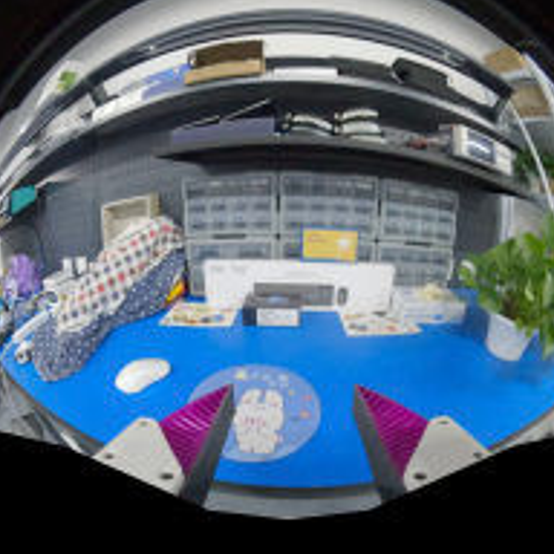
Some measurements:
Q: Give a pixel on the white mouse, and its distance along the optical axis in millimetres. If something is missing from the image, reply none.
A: x=145, y=373, 389 millimetres
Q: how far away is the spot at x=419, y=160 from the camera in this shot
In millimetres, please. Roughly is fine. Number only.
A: 502
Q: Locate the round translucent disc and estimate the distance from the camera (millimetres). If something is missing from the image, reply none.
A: x=272, y=405, 366 millimetres
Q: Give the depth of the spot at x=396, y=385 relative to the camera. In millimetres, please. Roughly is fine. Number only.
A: 395
